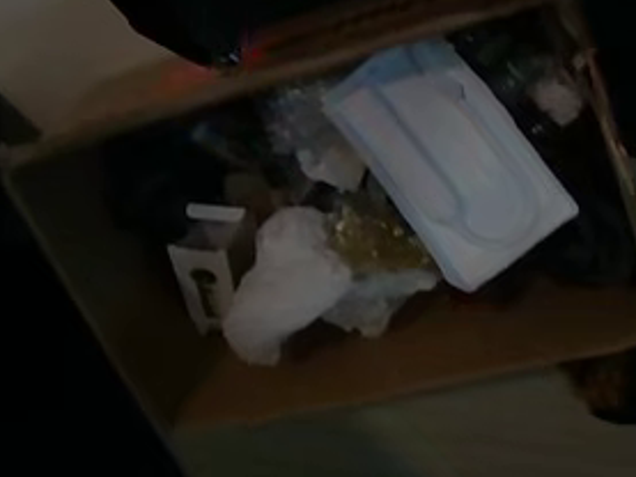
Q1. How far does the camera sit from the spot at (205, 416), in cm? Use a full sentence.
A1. The range from the camera to the spot at (205, 416) is 76.7 centimeters.

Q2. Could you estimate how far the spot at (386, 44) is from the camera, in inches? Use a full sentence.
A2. The depth of the spot at (386, 44) is 21.9 inches.

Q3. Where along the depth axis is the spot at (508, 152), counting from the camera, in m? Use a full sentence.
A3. The distance between the lens and the spot at (508, 152) is 0.606 meters.

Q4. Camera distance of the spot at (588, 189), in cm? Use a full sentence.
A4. The spot at (588, 189) has a depth from the camera of 61.9 centimeters.

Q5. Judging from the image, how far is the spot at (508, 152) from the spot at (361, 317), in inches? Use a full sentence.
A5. Measured point to point, the spot at (508, 152) and the spot at (361, 317) are 7.8 inches apart.

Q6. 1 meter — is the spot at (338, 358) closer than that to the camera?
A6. yes

